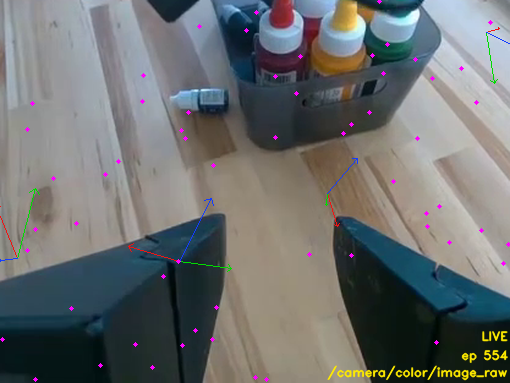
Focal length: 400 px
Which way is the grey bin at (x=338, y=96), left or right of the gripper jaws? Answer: Right!
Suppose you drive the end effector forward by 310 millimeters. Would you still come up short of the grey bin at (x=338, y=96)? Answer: no
